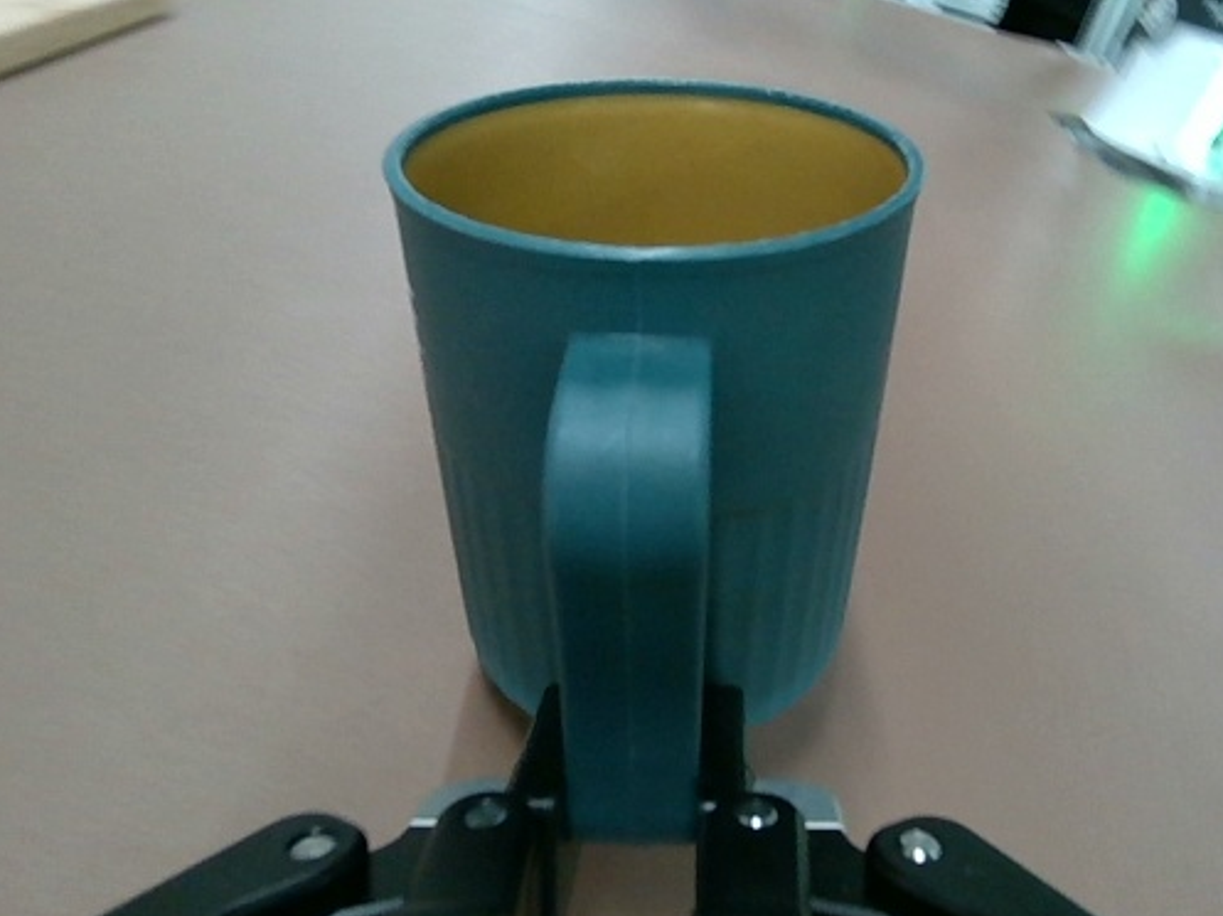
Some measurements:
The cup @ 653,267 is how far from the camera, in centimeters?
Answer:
10.5
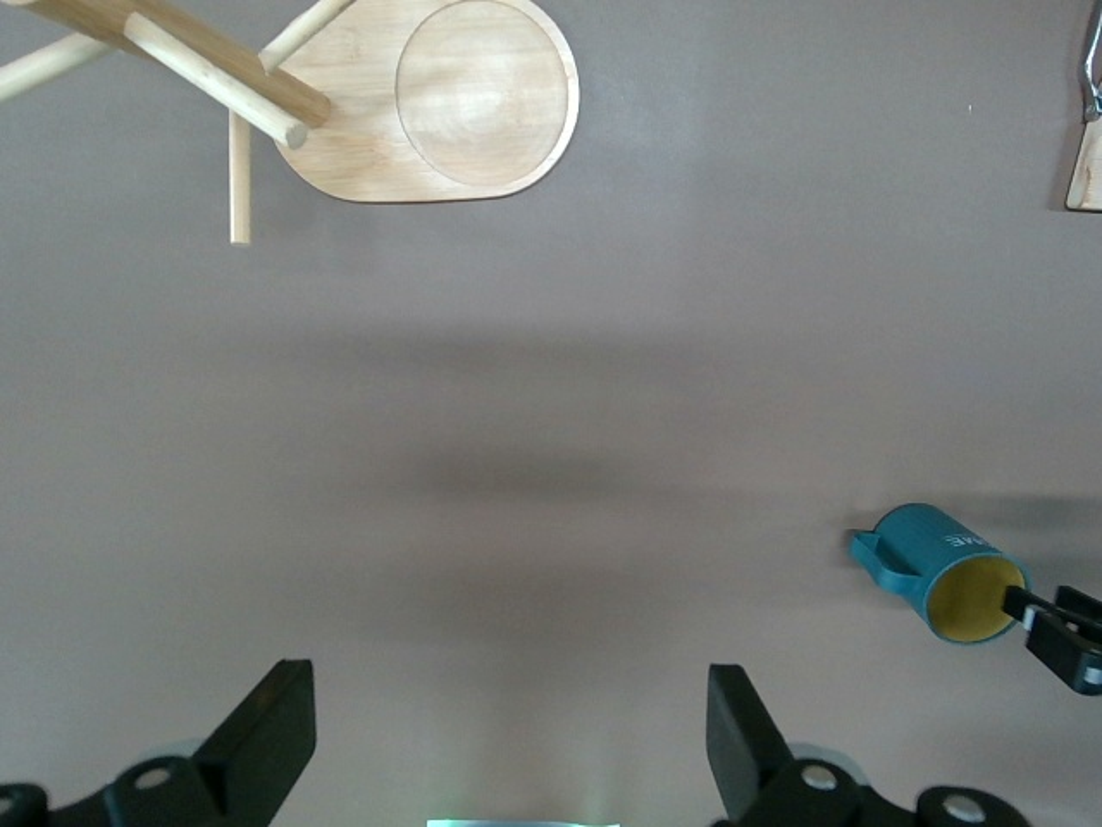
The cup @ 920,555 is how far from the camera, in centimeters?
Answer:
51.5
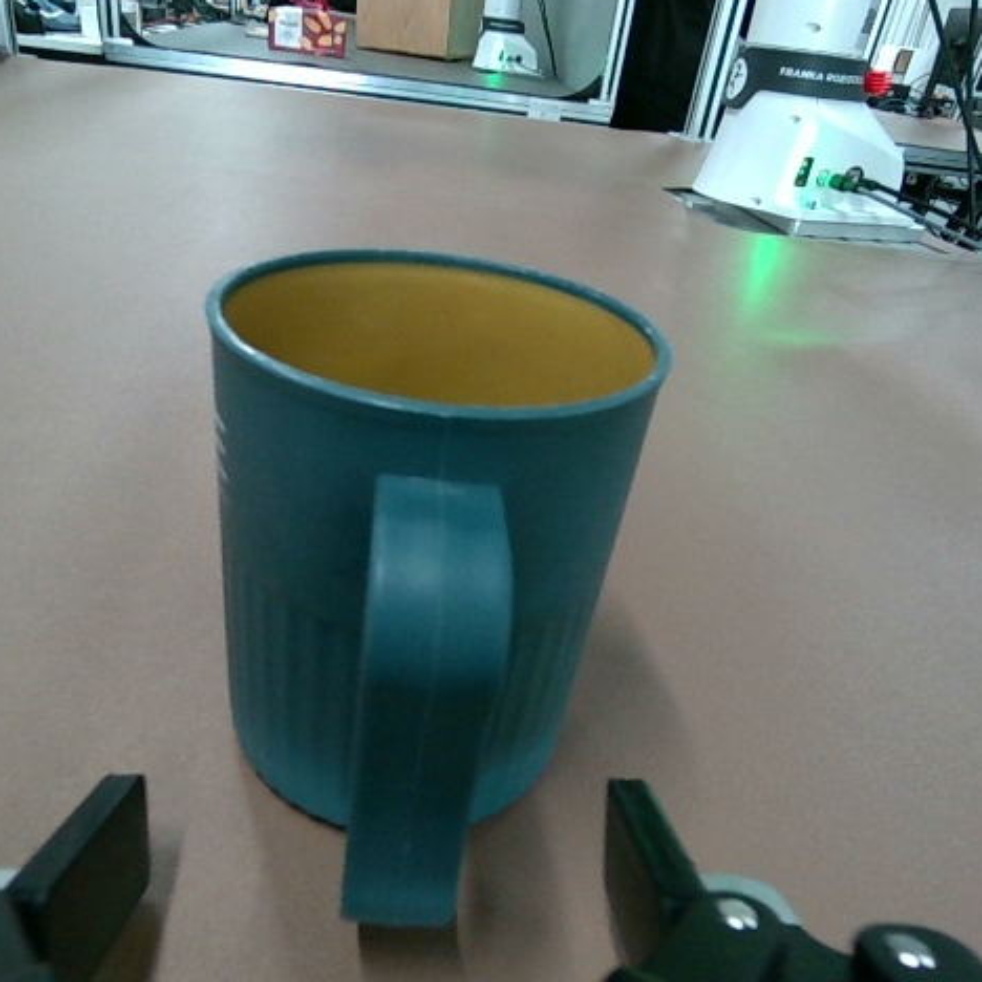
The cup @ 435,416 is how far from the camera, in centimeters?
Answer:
11.0
